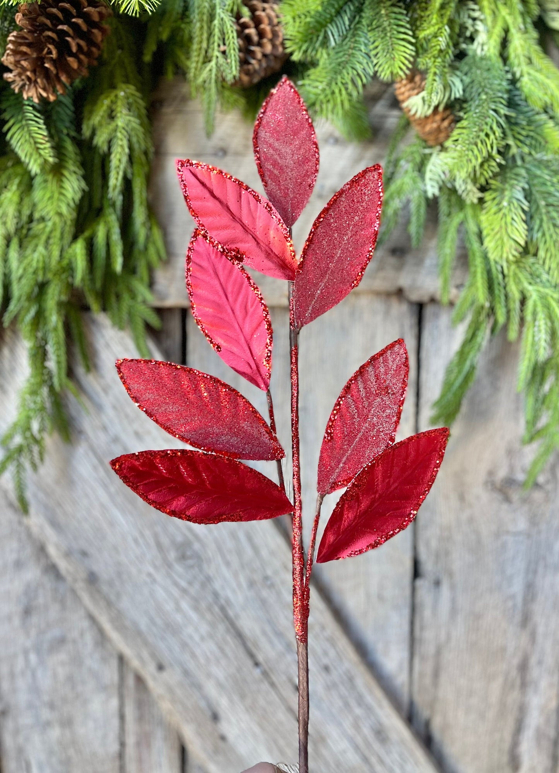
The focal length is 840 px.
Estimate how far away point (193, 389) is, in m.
0.570
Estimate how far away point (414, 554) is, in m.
1.084
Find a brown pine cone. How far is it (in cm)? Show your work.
Position in the image: (428, 123)
Opposite edges: (402, 79), (445, 141)
Span in the image = √((445 − 402)² + (141 − 79)²) = 75 px
True span ≈ 7.0 cm
Distance from the camera = focal length × true span ÷ span in the image = 840 × 7.0 ÷ 75 = 78.4 cm
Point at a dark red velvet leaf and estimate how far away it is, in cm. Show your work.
Position in the image: (201, 487)
Opposite edges: (110, 465), (291, 506)
Span in the image = √((291 − 110)² + (506 − 465)²) = 186 px
True span ≈ 12.4 cm
Distance from the camera = focal length × true span ÷ span in the image = 840 × 12.4 ÷ 186 = 56.0 cm
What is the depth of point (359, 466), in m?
0.591
